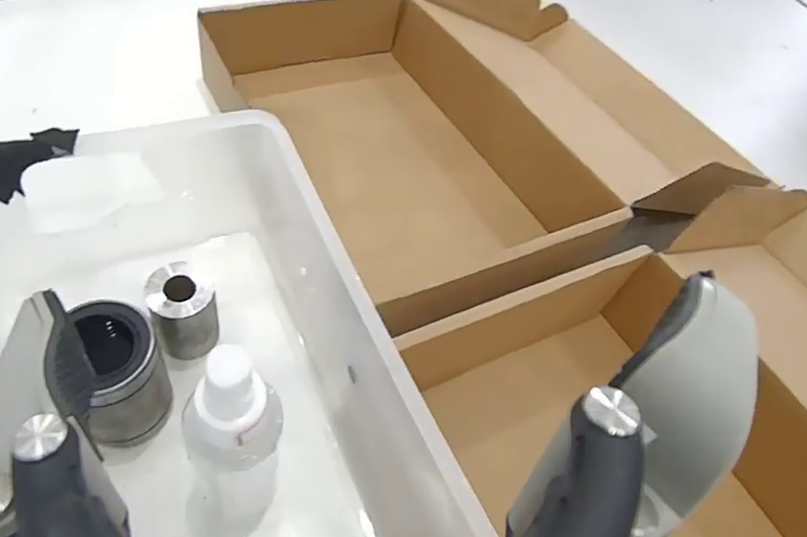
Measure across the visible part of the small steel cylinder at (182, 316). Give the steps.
Actual size ≈ 6.0 cm
Opposite edges: (175, 263), (189, 361)
Apparent size = √((189 − 175)² + (361 − 263)²) = 99 px
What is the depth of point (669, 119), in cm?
52.8
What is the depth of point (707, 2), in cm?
248.6
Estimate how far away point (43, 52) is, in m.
0.488
